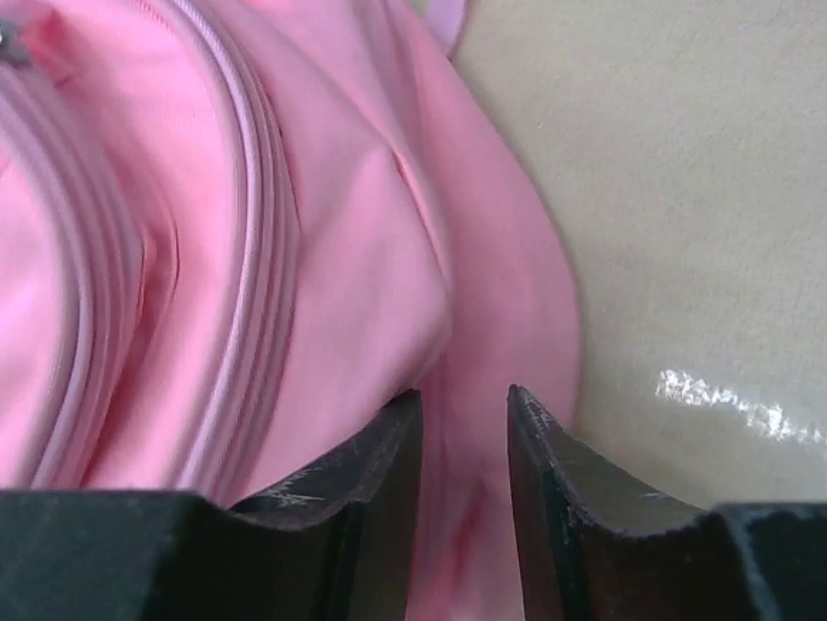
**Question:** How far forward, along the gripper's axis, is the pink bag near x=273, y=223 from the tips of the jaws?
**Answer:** The axial distance from the jaws to the pink bag near x=273, y=223 is 3.0 cm.

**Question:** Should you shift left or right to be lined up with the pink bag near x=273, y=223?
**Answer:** To center on the pink bag near x=273, y=223, the arm must translate left.

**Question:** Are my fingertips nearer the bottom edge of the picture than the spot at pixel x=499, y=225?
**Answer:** Yes.

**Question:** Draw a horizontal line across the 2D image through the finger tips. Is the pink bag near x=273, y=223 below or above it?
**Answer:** In the 2D image, the pink bag near x=273, y=223 is above the finger tips.

